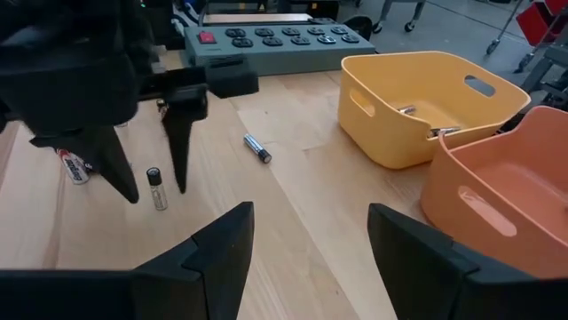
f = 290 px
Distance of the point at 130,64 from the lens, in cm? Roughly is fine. 13 cm
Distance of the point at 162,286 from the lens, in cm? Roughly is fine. 4 cm
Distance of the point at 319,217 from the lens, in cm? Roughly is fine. 26 cm
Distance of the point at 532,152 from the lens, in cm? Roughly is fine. 33 cm
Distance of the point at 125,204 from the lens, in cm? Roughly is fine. 25 cm
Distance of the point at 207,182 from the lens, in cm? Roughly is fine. 28 cm
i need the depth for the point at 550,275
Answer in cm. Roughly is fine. 18 cm
